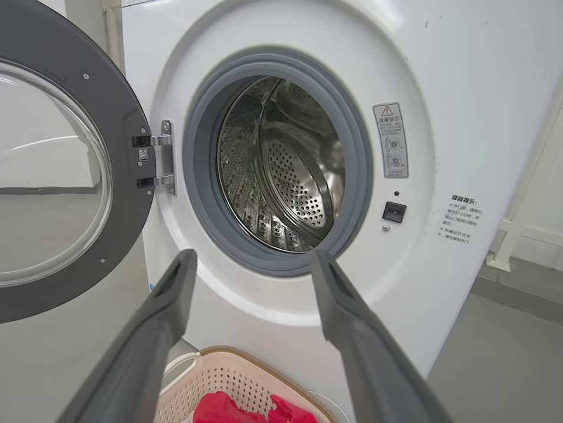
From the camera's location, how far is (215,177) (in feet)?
1.993

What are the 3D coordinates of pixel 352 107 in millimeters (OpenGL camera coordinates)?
(83, 124, -369)

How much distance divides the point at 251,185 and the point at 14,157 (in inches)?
22.29

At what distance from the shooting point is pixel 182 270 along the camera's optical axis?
0.297 feet

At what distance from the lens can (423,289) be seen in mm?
357

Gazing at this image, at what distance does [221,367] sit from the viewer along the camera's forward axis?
54.3 centimetres

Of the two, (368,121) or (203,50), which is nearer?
(368,121)

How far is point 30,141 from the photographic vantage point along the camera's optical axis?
1.199 ft

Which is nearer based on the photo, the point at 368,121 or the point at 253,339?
the point at 368,121

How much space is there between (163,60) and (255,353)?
55.7 cm

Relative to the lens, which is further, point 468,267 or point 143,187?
point 143,187

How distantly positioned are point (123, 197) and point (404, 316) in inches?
18.94

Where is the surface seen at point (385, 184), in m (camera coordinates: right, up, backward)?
(0.123, 0.032, -0.370)

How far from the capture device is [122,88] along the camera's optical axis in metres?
0.449

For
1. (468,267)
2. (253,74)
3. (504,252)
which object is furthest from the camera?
(504,252)

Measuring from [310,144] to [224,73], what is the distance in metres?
0.401

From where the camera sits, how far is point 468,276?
0.331m

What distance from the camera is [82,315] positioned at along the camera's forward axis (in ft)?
2.445

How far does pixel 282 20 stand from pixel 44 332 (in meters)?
0.894

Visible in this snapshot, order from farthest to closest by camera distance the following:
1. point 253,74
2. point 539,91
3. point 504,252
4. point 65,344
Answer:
1. point 504,252
2. point 65,344
3. point 253,74
4. point 539,91

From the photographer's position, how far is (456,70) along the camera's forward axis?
0.965ft

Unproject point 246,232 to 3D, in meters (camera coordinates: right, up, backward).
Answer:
(-0.078, -0.045, -0.612)

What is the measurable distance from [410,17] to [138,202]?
18.79 inches
